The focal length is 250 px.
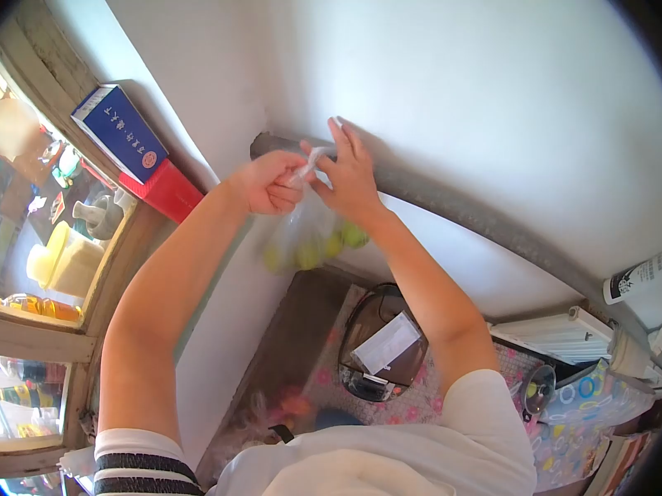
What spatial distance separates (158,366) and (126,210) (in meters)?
0.40

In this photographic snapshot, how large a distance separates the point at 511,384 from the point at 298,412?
3.697 feet

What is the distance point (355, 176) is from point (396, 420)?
91.3cm

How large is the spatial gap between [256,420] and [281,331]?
56.2cm

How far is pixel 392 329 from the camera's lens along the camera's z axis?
27.34 inches

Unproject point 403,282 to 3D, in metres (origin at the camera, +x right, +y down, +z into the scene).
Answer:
(0.106, 0.049, 0.356)

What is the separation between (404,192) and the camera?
0.39 meters

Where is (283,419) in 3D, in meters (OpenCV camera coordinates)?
(-0.251, 0.971, 1.180)

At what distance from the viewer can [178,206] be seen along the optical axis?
14.79 inches

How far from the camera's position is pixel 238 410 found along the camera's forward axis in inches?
45.46

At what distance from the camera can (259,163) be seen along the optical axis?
0.981 ft

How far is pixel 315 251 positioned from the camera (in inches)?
21.95

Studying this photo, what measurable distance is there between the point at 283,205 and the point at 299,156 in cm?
7.3

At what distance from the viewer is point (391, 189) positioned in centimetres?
39.1

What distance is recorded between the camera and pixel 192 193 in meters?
0.39

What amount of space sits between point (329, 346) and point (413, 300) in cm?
61.4

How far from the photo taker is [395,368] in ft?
2.20

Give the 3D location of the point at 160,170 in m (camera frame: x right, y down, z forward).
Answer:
(-0.257, -0.122, 0.311)
